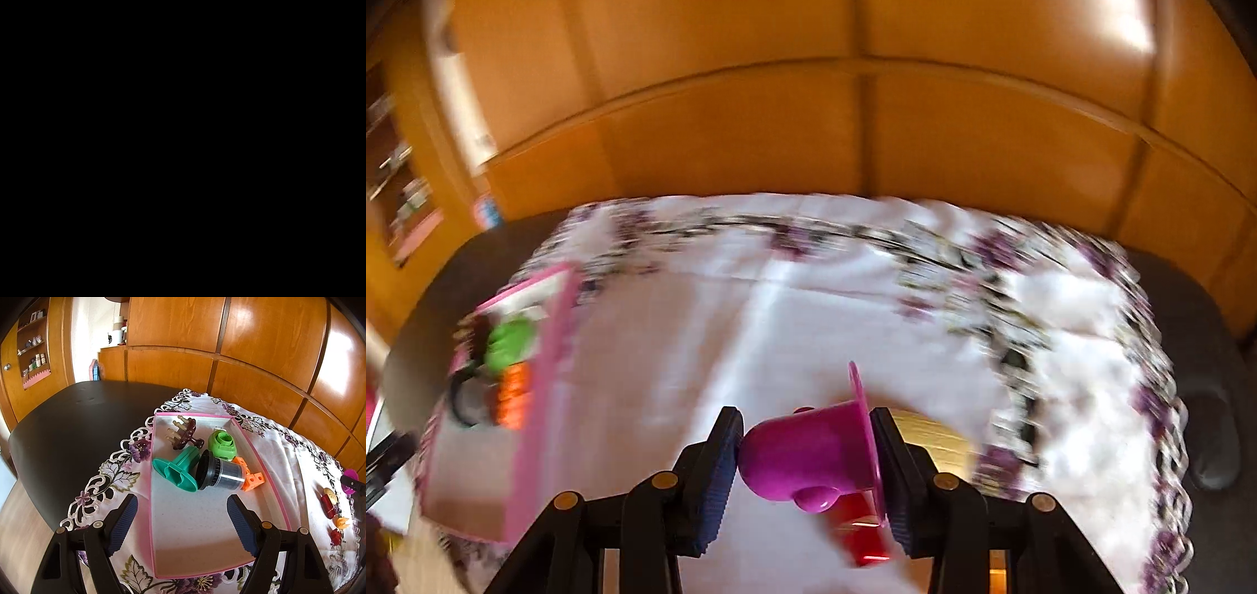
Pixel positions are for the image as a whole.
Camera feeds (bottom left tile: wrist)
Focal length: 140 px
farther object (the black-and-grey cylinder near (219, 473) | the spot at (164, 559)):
the black-and-grey cylinder near (219, 473)
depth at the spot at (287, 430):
42.5 cm
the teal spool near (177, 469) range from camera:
18.8 cm
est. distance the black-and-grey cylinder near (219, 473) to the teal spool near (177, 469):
5.7 cm
